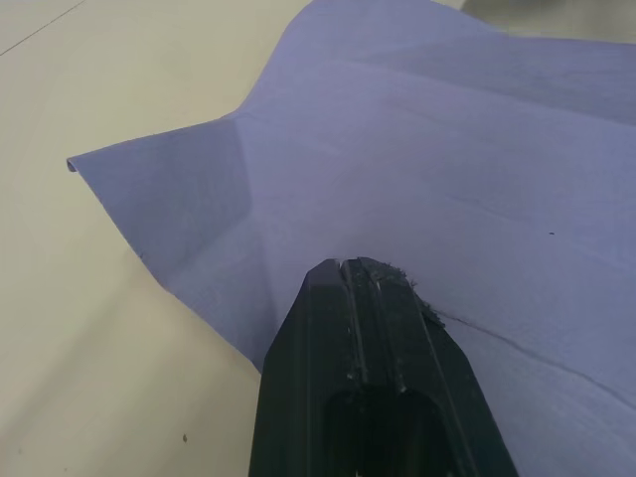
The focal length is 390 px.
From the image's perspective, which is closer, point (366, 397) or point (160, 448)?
point (366, 397)

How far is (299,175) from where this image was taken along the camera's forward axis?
11.8 cm

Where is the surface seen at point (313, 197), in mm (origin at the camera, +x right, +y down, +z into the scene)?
(-1, -12, 113)

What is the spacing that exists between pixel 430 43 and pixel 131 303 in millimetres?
138

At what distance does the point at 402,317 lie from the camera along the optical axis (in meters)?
0.065

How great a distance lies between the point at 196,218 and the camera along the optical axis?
0.103 m

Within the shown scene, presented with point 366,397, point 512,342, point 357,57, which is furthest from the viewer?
point 357,57

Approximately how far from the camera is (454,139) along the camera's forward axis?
12.2 centimetres

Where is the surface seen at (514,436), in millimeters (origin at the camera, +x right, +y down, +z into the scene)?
(38, 39, 76)

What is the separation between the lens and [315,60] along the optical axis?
0.148m

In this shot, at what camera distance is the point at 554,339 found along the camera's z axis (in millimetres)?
83

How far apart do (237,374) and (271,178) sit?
0.056 metres

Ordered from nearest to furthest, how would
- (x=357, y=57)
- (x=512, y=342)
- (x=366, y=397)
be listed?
(x=366, y=397), (x=512, y=342), (x=357, y=57)

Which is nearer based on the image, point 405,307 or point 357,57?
point 405,307

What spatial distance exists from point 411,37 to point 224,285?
0.395 ft

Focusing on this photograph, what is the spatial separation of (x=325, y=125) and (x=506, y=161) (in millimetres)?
57

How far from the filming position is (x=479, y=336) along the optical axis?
0.087m

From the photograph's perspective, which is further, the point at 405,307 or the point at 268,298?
the point at 268,298

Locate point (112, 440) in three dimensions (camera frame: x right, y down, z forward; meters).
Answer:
(-0.047, 0.047, 0.089)

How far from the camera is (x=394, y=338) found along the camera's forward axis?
61 millimetres

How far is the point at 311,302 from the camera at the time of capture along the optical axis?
7.0cm

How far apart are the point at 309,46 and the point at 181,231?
96 millimetres

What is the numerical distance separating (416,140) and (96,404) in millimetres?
115
